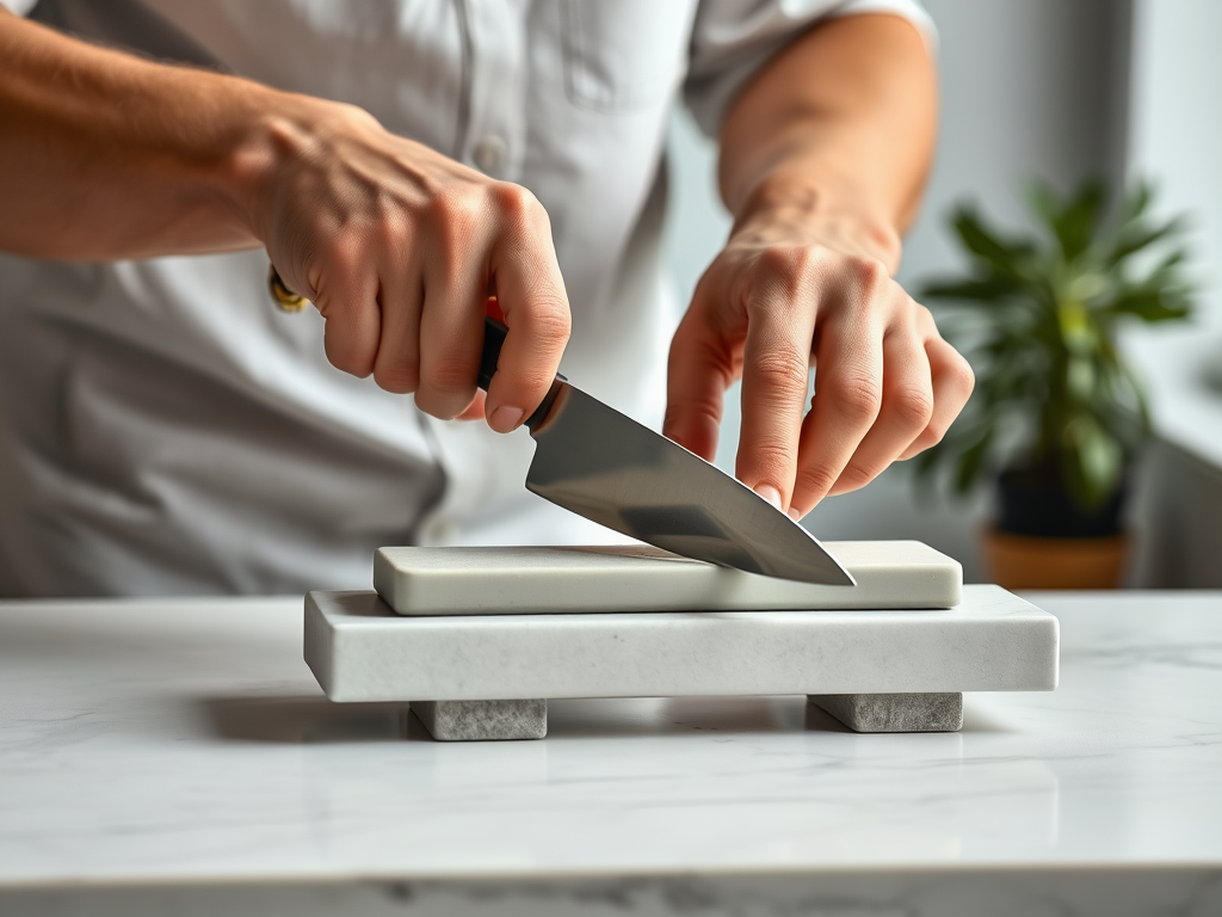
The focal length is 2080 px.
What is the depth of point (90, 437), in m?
1.032
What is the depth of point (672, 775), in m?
0.655
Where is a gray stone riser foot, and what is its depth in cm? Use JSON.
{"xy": [895, 712], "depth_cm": 70.6}
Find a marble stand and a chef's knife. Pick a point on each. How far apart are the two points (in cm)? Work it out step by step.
Marble stand: pixel (683, 659), depth ≈ 68.9 cm
Chef's knife: pixel (655, 487), depth ≈ 72.4 cm
Gap in the image plane ≈ 5.7 cm
Depth gap = 72.4 - 68.9 = 3.5 cm
Distance = sqrt(gap in the image plane^2 + depth gap^2) = sqrt(5.7^2 + 3.5^2) = 6.7 cm
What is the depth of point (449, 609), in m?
0.689
